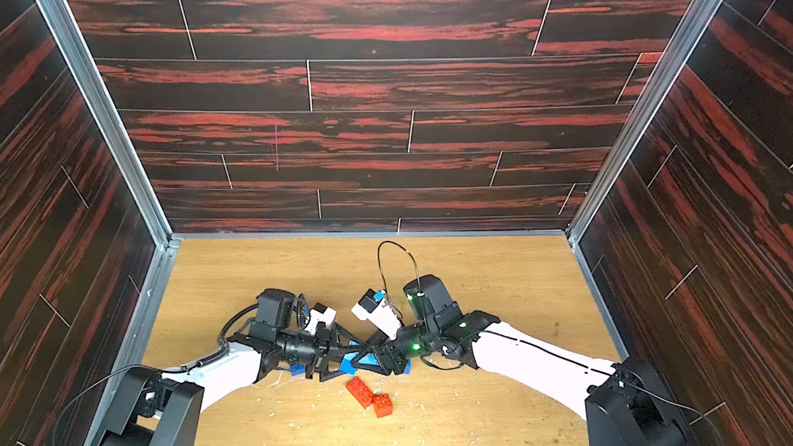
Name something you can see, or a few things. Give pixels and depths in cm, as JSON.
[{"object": "red 2x2 brick", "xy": [383, 405], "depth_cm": 87.3}]
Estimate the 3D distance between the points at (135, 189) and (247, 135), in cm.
34.4
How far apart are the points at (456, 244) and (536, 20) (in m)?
0.562
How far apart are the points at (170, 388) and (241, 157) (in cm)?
68.8
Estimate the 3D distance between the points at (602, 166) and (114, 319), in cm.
125.3
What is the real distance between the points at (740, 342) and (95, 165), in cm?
129.6
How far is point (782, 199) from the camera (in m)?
0.654
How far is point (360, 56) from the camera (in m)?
0.848
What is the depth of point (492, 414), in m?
0.900
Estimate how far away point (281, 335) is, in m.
0.771
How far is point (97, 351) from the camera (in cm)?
96.0
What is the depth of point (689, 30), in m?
0.809
